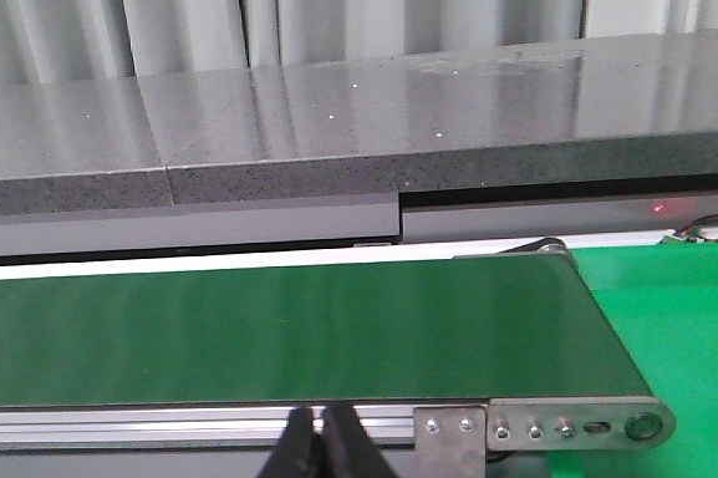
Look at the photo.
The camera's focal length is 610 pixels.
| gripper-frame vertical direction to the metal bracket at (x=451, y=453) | Down. |
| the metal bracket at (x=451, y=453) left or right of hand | Right. |
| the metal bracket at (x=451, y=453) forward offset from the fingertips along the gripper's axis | 15.5 centimetres. |
